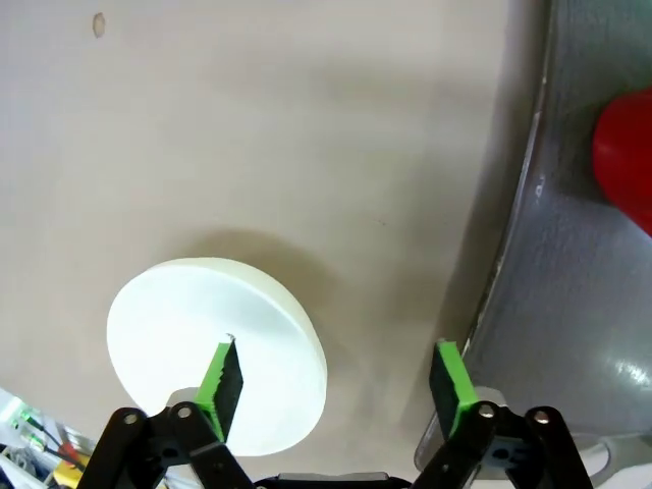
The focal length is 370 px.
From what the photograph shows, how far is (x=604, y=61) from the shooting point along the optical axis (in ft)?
0.43

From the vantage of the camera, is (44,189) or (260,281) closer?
(260,281)

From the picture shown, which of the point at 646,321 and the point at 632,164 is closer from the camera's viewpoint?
the point at 632,164

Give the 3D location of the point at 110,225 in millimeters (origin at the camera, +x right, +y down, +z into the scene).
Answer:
(-132, -16, 194)

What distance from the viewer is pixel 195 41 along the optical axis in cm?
15.5

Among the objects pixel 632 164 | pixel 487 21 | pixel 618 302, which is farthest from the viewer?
pixel 618 302

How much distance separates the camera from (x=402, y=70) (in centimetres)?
15.3

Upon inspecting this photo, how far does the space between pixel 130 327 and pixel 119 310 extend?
1.0 cm

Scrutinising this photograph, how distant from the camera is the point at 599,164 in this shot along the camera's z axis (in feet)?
0.47

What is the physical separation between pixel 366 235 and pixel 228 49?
11.5cm

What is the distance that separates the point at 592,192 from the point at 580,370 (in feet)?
0.38

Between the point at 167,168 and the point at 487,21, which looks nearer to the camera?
the point at 487,21

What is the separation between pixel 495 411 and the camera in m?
0.09

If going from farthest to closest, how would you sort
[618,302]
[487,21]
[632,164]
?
[618,302] → [487,21] → [632,164]

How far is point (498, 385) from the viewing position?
0.20m

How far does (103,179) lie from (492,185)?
0.21 metres

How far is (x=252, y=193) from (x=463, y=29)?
0.427 feet

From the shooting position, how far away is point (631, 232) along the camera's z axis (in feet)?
0.52

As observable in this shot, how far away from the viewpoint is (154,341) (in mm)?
160

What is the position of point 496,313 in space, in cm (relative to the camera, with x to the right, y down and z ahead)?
(8.9, 3.3, 18.3)

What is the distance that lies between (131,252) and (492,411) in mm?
201

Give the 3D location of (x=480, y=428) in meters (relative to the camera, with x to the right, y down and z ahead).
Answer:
(0.039, 0.046, 0.084)

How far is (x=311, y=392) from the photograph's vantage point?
0.16m
